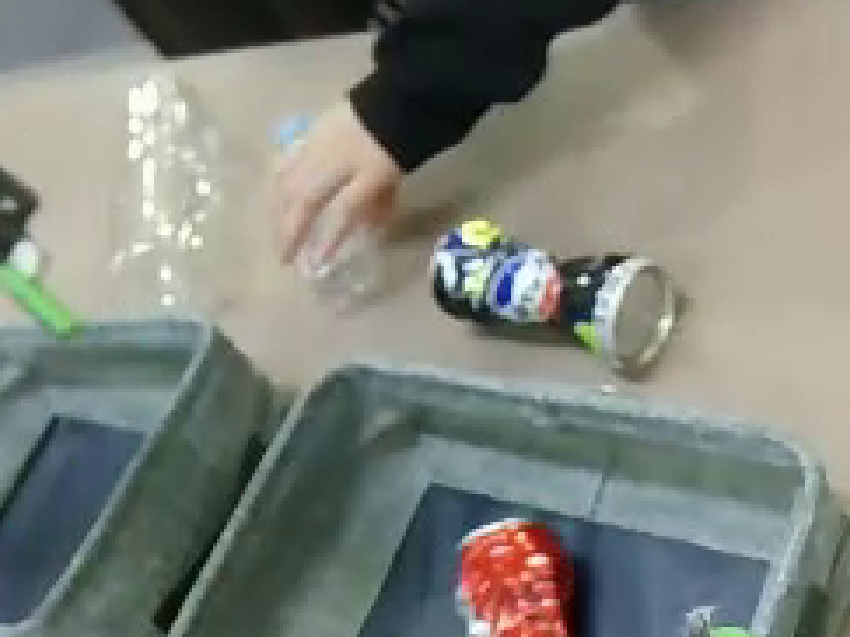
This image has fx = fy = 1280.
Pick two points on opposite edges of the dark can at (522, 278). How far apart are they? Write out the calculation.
True size ≈ 13.7 cm
Endpoints: (435, 249), (671, 328)
Apparent size = √((671 − 435)² + (328 − 249)²) = 249 px
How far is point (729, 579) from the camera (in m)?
0.55
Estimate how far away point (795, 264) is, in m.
0.62
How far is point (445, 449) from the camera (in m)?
0.68
